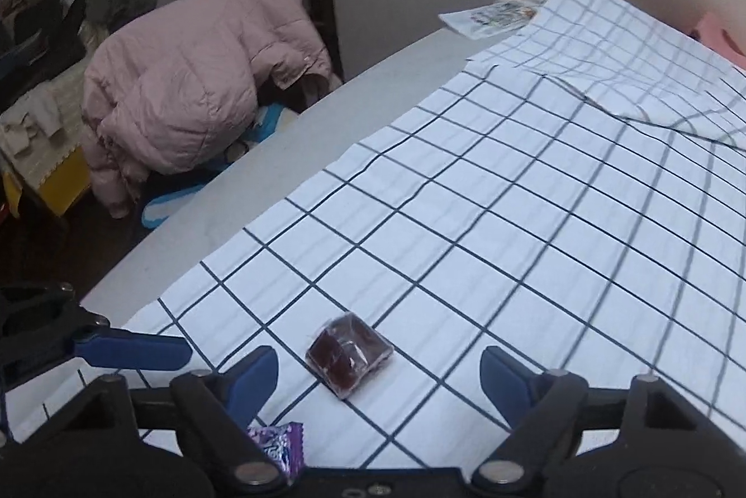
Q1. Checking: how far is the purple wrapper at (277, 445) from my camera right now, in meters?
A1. The purple wrapper at (277, 445) sits about 0.180 meters away.

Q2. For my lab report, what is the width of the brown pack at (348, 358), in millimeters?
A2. Around 35 millimeters, I'd say.

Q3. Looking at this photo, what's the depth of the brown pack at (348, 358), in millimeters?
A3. Estimated at 192 millimeters.

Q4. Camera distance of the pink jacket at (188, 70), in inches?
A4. I'd estimate 25.9 inches.

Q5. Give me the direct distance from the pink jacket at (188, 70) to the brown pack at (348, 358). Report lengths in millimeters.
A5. About 697 millimeters.

